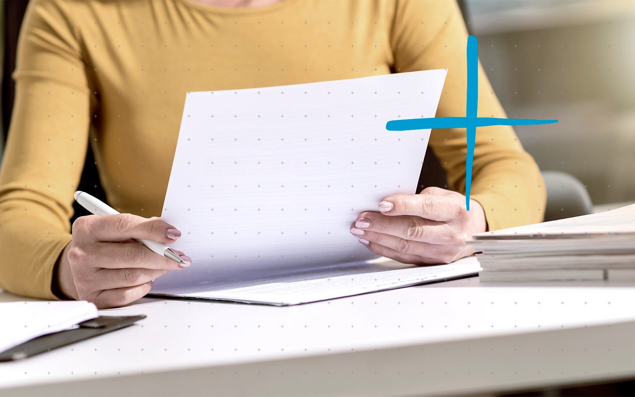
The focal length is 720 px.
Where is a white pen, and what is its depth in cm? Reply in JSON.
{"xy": [109, 211], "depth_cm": 64.7}
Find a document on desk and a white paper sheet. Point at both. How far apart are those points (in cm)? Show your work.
Document on desk: pixel (292, 184), depth ≈ 61.4 cm
White paper sheet: pixel (340, 282), depth ≈ 63.0 cm
Offset in the image plane ≈ 9.5 cm
Depth offset = 63.0 - 61.4 = 1.6 cm
Total distance = √(offset in the image plane² + depth offset²) = √(9.5² + 1.6²) = 9.6 cm
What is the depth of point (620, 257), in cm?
56.9
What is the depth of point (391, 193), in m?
0.662
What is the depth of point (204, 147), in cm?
56.9
